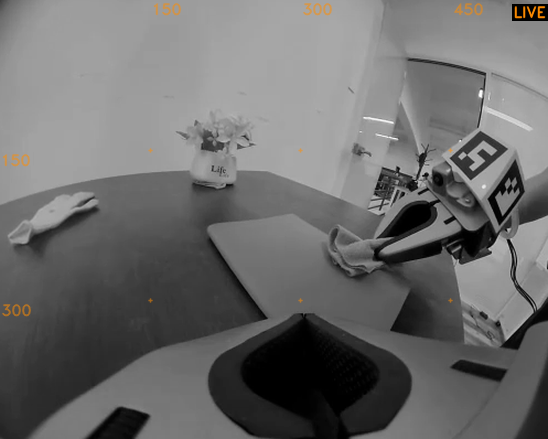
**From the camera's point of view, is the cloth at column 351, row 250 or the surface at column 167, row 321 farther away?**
cloth at column 351, row 250

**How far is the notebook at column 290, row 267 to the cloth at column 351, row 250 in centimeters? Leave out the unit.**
7.3

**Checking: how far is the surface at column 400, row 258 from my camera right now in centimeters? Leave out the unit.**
15.8

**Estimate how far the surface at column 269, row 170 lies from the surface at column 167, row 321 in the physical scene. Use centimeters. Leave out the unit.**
81.8

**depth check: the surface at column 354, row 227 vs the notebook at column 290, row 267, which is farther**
surface at column 354, row 227

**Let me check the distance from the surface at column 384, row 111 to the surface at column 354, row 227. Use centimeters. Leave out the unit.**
184.9

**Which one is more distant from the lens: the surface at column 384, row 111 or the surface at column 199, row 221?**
surface at column 384, row 111

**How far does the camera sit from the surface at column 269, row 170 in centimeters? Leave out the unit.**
85.5

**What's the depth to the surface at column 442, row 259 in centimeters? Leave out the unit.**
25.6

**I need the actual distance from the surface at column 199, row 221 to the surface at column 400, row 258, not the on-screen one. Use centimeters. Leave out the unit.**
29.0

